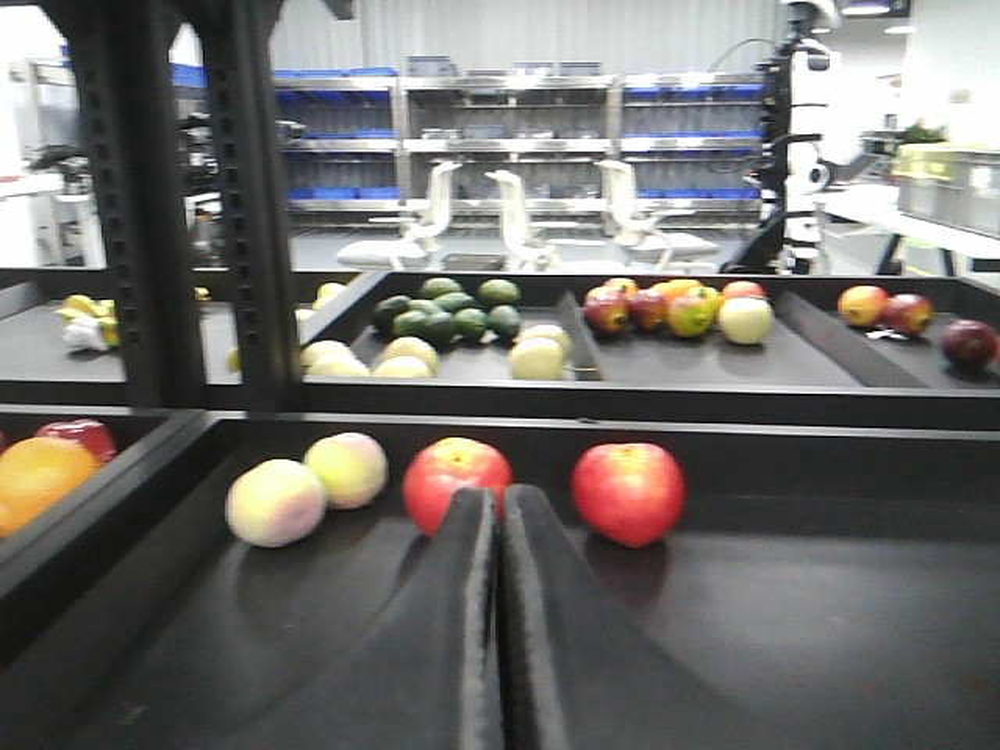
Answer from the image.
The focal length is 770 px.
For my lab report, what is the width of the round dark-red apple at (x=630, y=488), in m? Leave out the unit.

0.098

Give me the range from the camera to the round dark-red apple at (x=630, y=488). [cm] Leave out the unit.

66.9

